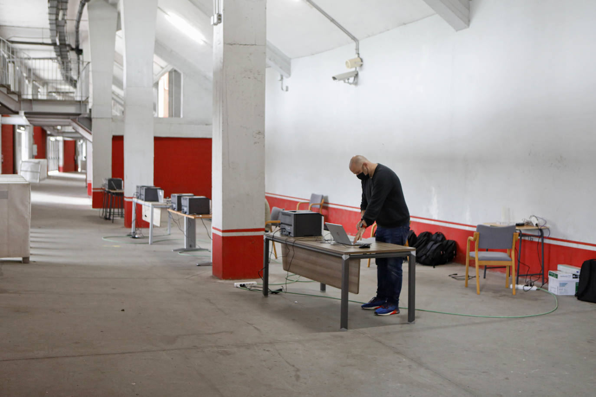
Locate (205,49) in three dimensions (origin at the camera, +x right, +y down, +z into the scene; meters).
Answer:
(-2.74, -4.41, 16.28)

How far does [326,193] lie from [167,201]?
3.77 metres

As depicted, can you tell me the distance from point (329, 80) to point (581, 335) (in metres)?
8.55

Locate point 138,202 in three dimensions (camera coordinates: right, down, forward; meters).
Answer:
(-3.26, 0.08, 11.24)

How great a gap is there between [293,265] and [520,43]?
174 inches

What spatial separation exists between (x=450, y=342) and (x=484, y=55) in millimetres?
5004

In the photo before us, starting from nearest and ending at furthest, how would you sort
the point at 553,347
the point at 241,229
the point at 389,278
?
the point at 553,347, the point at 389,278, the point at 241,229

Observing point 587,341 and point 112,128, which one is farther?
point 112,128

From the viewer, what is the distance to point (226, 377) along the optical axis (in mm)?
3881

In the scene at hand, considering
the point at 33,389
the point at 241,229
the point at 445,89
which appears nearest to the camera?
the point at 33,389

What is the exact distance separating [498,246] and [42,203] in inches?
625

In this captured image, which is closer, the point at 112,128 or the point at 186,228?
the point at 186,228

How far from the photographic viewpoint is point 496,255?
22.7ft

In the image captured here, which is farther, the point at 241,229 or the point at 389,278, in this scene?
the point at 241,229

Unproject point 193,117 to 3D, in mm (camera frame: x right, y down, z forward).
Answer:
(-3576, -2788, 18875)

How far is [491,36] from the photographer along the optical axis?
8.05m

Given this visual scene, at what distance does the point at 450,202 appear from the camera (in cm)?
892

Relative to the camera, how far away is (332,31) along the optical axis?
37.8 ft

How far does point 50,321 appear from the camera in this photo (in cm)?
510

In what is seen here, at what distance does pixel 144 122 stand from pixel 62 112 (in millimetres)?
4803

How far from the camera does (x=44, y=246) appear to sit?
9711 millimetres

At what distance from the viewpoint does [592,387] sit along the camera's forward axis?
12.5 feet

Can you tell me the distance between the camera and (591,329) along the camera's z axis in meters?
5.29
